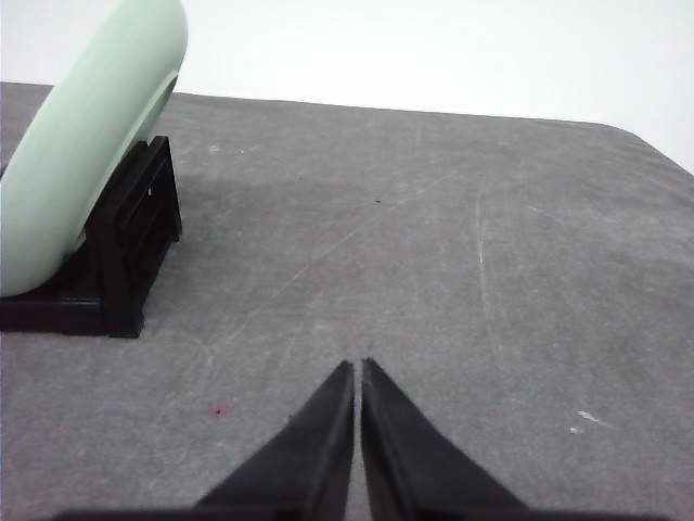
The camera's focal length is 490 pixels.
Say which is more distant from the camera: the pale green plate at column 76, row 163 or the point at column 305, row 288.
The point at column 305, row 288 is further.
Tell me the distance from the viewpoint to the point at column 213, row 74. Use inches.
Roughly 26.1 inches from the viewpoint.
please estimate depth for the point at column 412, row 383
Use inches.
Maybe 10.8 inches.
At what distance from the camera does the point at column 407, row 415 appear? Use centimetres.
It's 9.1 centimetres away.
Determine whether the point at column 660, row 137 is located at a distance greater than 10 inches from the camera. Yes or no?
yes
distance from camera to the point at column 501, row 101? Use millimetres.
684 millimetres from the camera.
